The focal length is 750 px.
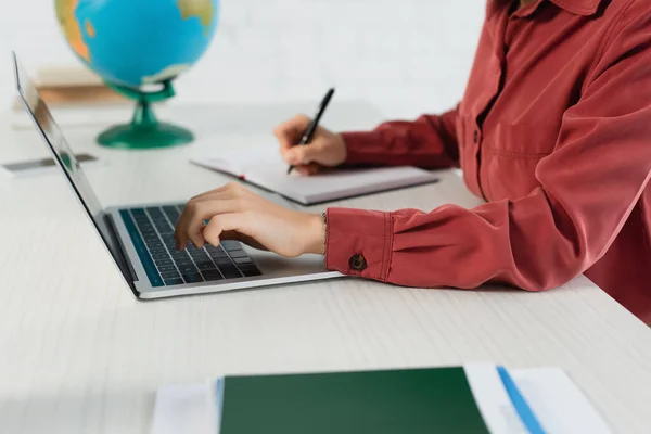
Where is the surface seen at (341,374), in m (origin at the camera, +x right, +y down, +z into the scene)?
(0.01, 0.12, 0.58)

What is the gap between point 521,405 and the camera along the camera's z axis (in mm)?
537

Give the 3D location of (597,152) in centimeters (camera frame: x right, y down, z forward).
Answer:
(27, -6, 75)

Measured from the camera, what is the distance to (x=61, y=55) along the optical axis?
79.7 inches

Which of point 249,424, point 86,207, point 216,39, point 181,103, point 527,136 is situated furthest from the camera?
point 216,39

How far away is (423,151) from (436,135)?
44mm

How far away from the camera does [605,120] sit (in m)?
0.74

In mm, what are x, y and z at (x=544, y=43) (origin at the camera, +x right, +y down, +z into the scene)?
(261, -206, 896)

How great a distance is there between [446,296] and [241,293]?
201 mm

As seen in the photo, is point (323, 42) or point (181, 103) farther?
point (323, 42)

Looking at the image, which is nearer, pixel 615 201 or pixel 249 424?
pixel 249 424

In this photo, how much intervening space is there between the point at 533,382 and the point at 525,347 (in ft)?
0.21

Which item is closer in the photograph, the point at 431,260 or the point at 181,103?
the point at 431,260

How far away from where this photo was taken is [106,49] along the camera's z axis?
123cm

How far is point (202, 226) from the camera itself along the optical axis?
0.76 metres

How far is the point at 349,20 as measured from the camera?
2.21 metres

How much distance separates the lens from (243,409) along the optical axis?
0.53 meters

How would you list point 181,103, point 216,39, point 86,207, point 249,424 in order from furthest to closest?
point 216,39 → point 181,103 → point 86,207 → point 249,424

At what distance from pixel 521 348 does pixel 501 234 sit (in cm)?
15

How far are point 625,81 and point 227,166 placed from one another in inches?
24.1

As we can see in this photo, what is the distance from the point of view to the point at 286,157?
43.8 inches

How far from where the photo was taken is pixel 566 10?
2.87 feet

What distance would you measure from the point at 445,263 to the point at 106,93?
1049 millimetres
